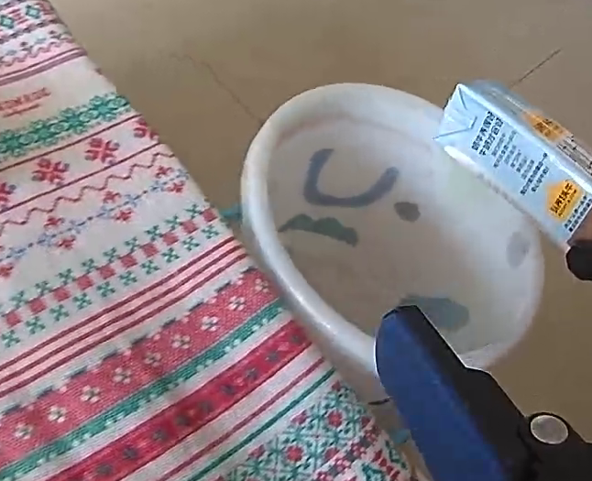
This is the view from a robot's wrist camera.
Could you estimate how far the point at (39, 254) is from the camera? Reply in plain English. Somewhere near 8.4 in.
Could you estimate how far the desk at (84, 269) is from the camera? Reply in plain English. Somewhere near 8.6 in.
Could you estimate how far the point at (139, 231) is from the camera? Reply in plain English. Somewhere near 9.4 in.
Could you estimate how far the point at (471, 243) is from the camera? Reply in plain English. Somewhere near 14.9 in.
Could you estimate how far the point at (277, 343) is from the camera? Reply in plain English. Somewhere near 9.1 in.
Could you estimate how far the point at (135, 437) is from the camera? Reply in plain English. Somewhere near 7.5 in.
